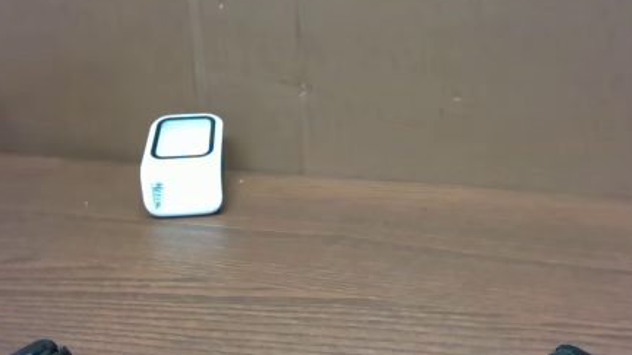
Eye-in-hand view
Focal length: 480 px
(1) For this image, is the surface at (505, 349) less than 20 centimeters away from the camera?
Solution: no
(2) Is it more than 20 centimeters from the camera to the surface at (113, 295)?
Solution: yes
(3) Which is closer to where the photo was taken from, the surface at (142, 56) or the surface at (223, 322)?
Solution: the surface at (223, 322)
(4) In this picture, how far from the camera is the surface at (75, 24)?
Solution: 66.1 centimeters
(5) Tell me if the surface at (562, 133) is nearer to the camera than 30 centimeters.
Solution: no
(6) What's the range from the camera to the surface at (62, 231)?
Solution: 52.4 centimeters
